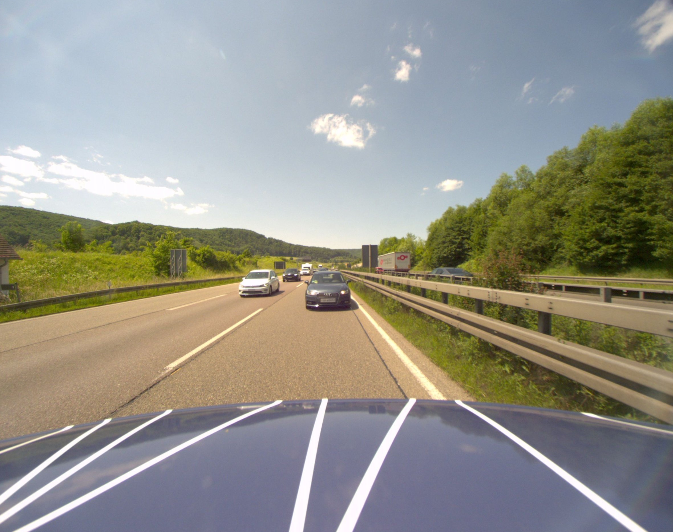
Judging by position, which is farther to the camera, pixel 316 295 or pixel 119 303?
pixel 119 303

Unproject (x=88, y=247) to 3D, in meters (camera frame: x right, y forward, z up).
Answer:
(-33.46, 33.46, 2.46)

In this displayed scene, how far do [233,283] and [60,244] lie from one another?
2024 centimetres

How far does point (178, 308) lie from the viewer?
36.8ft

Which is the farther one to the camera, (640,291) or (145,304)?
(640,291)

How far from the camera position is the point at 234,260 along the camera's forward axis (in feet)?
156

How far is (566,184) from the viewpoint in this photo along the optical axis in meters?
30.0

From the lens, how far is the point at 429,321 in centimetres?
562

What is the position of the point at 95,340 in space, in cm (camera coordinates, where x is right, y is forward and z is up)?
(-618, 633, -190)

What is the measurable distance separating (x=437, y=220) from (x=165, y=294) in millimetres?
74691

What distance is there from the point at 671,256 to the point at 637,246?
321 centimetres

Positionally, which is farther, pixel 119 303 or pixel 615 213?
pixel 615 213

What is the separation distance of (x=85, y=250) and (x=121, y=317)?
30.7 metres

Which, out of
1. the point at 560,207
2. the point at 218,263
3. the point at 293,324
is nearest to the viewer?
the point at 293,324

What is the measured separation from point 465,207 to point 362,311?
200ft

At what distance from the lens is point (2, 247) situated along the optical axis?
1384 cm

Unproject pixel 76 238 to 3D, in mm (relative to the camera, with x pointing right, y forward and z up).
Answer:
(-31453, 29825, 3306)

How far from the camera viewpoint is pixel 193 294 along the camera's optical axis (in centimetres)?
1810

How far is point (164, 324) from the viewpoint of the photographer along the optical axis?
8.16 m

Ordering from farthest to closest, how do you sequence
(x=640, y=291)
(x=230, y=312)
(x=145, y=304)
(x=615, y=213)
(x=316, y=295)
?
(x=615, y=213) → (x=640, y=291) → (x=145, y=304) → (x=230, y=312) → (x=316, y=295)

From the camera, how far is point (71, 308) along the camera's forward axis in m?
11.3

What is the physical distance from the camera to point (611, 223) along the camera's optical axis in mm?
22498

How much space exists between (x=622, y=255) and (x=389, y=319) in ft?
87.8
